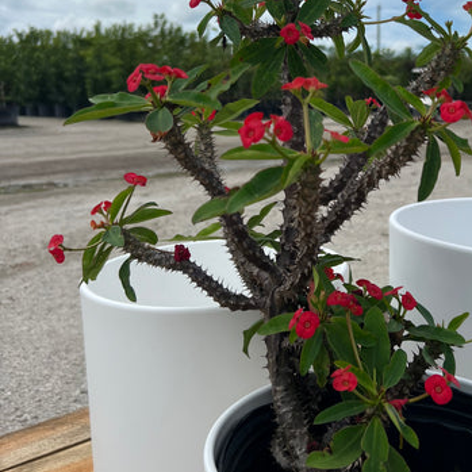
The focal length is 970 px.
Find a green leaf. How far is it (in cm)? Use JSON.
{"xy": [110, 110], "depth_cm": 73.2}
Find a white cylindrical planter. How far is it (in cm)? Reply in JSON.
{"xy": [160, 406], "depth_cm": 96.9}
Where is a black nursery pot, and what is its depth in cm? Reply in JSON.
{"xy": [444, 467], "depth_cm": 85.1}
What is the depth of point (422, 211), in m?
1.226
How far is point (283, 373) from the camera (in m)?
0.832
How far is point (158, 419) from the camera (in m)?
0.972
